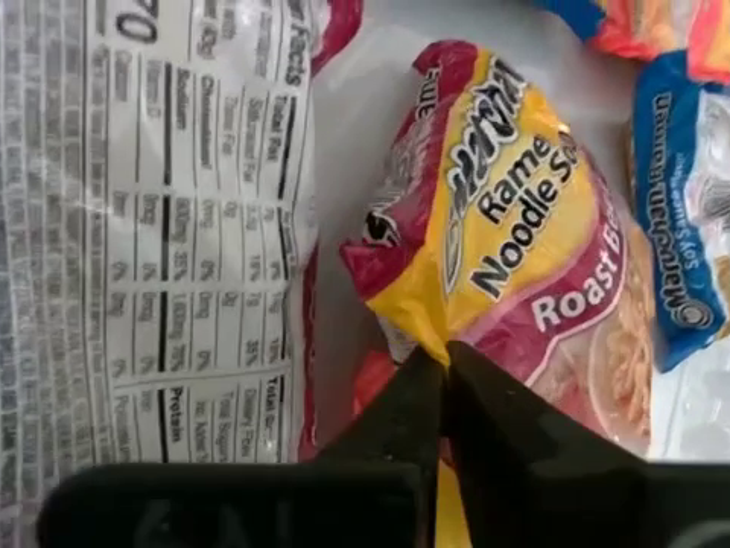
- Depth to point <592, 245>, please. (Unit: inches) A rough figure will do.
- Approximately 5 in.
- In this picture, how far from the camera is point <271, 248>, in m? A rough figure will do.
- It's 0.09 m away.
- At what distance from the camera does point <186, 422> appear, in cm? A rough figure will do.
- Approximately 8 cm.
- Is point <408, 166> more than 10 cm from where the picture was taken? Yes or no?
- Yes
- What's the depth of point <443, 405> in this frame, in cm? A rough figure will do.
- It's roughly 9 cm from the lens.
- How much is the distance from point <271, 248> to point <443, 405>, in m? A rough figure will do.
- My estimate is 0.04 m.
